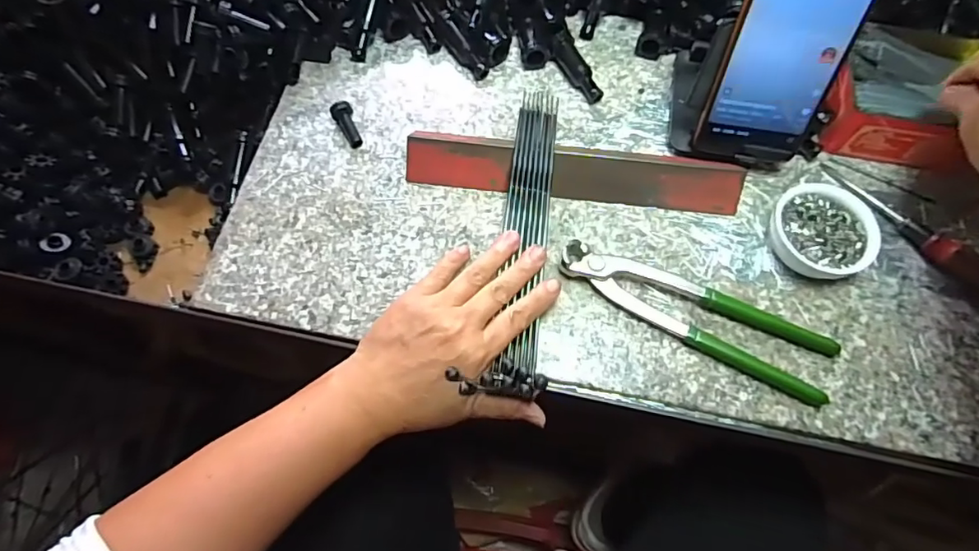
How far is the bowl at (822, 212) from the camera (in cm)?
39.5
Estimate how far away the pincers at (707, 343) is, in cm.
37.7
